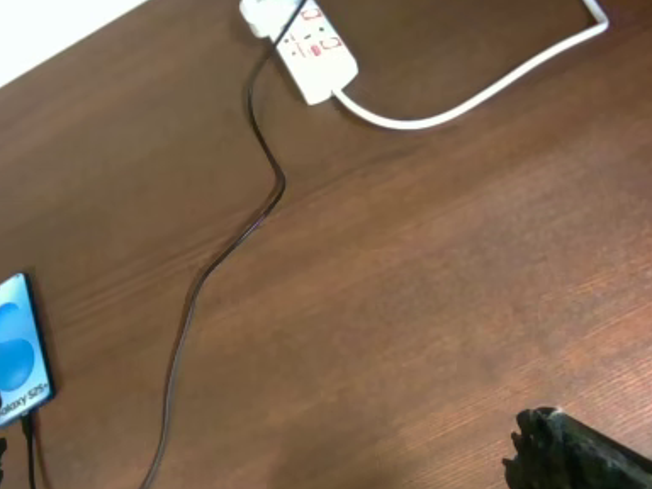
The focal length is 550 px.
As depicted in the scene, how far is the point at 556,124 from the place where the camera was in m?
0.525

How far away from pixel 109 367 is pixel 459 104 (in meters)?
0.432

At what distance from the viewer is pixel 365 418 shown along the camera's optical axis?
1.511ft

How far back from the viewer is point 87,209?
2.016 ft

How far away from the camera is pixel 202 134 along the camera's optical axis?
618 millimetres

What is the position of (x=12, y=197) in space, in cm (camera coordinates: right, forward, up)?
(-39.4, 65.0, 5.8)

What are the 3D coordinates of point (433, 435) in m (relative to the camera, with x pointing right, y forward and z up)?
(0.082, 0.445, -0.148)

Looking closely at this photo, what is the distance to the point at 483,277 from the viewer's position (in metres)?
0.485

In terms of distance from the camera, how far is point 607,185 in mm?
493

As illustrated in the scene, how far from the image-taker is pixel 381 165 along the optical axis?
1.804 ft

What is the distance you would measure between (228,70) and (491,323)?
41.3 centimetres

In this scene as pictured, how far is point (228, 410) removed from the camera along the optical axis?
0.486 m

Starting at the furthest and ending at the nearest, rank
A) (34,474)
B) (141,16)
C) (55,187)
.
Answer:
1. (141,16)
2. (55,187)
3. (34,474)

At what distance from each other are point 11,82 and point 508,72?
26.06 inches

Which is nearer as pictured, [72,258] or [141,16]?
[72,258]

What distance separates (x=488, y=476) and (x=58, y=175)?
562 millimetres

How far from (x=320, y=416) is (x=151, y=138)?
37.6 centimetres

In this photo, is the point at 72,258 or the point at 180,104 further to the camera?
the point at 180,104

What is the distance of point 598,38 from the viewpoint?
551mm

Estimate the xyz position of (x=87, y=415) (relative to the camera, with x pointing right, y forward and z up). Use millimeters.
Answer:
(-231, 513, -165)

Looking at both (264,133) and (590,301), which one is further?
(264,133)

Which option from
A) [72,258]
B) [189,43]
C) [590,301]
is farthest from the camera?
[189,43]

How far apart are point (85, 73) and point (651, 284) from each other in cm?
68.2
